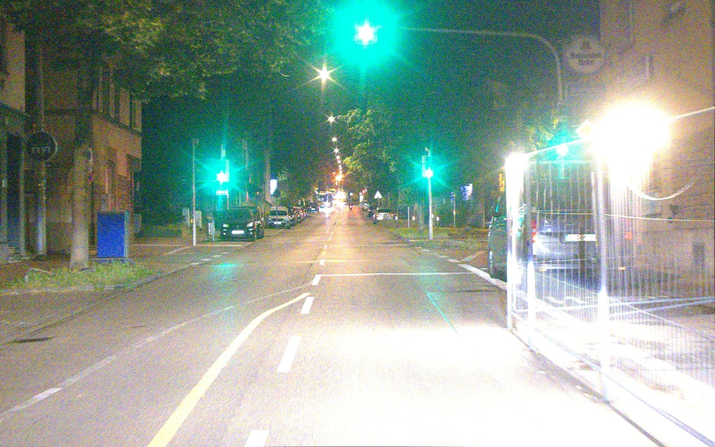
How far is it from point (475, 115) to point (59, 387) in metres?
58.9

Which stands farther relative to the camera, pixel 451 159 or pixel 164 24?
pixel 451 159

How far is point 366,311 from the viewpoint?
18.2m

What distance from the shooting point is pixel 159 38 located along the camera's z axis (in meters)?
22.5

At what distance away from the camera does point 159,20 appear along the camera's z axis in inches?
887

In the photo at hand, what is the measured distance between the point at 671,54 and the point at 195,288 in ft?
36.2

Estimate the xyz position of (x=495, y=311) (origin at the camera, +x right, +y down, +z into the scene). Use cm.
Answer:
(197, 129, 1791)

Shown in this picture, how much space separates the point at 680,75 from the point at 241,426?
19.2 meters

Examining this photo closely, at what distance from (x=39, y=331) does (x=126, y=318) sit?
5.30 feet

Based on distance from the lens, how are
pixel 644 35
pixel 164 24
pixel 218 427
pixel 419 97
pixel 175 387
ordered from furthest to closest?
pixel 419 97 > pixel 644 35 > pixel 164 24 > pixel 175 387 > pixel 218 427

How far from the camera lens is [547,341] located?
14.0 meters

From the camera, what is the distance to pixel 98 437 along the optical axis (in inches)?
336

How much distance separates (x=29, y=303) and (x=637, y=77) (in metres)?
15.2

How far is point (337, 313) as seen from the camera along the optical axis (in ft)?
58.6

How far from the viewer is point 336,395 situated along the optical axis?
401 inches

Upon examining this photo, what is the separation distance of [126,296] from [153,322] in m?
5.22

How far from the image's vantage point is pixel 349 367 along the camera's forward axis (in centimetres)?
1194

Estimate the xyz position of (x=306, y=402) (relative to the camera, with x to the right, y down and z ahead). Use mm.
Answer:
(-376, 1403, 9806)

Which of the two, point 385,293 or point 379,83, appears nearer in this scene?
point 385,293

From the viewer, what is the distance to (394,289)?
22520 mm

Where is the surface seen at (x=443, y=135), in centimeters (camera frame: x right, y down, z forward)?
(393, -371, 5660)

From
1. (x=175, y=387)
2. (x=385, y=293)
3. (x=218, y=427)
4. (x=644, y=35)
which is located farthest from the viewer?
(x=644, y=35)

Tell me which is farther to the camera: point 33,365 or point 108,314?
point 108,314
